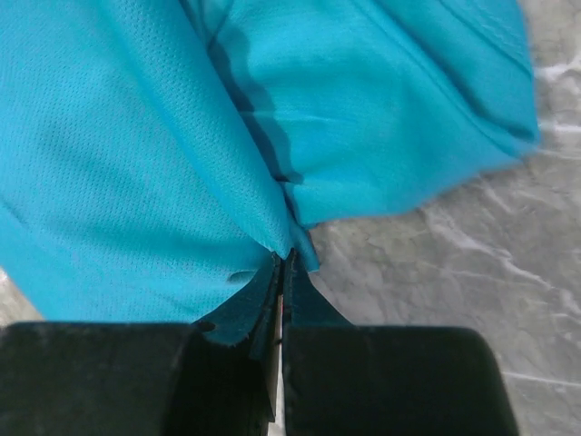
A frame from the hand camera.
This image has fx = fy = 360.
The z-distance from the camera to the teal cloth near x=118, y=163 is 14 cm.
The 3D distance between the teal cloth near x=118, y=163 and the surface at x=332, y=331 comes to 13 cm.
In this image, the depth of the surface at x=28, y=123 is roughly 14 cm.
The distance from the camera to the surface at x=326, y=236 comes out to 15 cm.
The camera is separated from the surface at x=32, y=315 by 26 cm.
